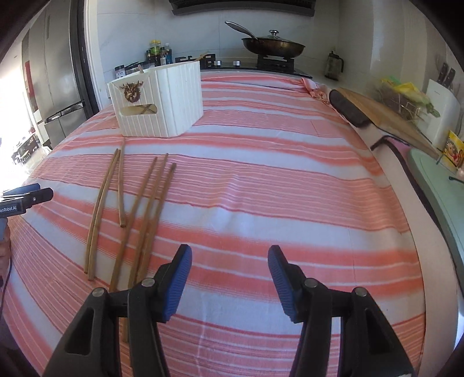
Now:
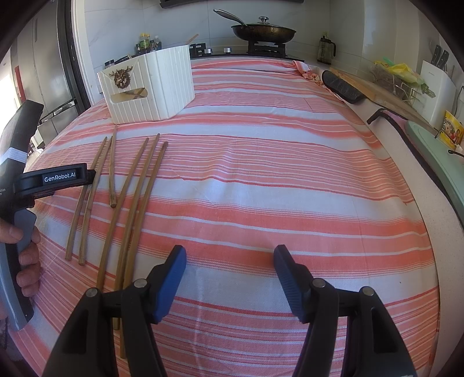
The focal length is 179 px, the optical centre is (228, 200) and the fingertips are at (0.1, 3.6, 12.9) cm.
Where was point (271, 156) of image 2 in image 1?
[275, 185]
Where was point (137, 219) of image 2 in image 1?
[147, 242]
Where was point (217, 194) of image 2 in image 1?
[223, 223]
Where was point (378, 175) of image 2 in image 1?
[376, 205]
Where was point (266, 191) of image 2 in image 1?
[268, 222]
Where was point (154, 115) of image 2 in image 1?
[162, 132]
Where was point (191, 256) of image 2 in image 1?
[196, 280]
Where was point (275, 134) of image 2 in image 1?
[280, 162]
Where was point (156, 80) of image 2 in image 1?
[166, 98]
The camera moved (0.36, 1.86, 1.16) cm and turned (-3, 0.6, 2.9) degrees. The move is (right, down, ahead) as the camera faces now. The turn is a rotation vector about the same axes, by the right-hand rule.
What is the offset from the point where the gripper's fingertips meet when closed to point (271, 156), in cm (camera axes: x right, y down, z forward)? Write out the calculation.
Same point in image 1: (275, 185)
Lens distortion: too large to triangulate
Depth by eye ~ 19.0 cm
Right of the camera ~ 4.8 cm
Down from the camera ~ -4.9 cm
From the fingertips = (right, down, depth) - fingertips = (4.8, -4.9, 19.0) - (0.1, 3.6, 12.9) = (4.7, -8.5, 6.1) cm
Between the fingers? no
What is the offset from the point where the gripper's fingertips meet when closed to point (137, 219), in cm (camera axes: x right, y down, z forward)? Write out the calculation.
Same point in image 1: (147, 242)
Lens distortion: too large to triangulate
Depth by eye ~ 14.4 cm
Right of the camera ~ -8.2 cm
Down from the camera ~ 1.7 cm
From the fingertips = (right, down, depth) - fingertips = (-8.2, 1.7, 14.4) - (0.1, 3.6, 12.9) = (-8.3, -1.9, 1.5) cm
Between the fingers? no
